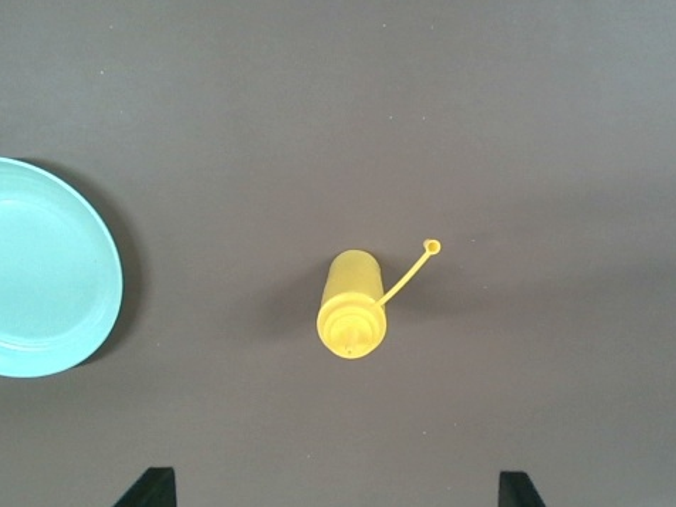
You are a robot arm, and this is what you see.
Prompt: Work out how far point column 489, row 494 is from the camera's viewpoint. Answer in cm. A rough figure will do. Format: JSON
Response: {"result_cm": 56}

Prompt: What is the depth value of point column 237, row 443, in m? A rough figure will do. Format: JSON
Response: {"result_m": 0.56}

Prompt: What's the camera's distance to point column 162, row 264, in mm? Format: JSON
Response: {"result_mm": 517}

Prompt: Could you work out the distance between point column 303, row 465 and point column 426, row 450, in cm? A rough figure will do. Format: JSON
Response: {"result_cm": 13}

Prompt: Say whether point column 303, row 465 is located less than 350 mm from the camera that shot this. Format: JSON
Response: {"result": false}

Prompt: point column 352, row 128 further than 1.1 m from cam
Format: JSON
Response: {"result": false}

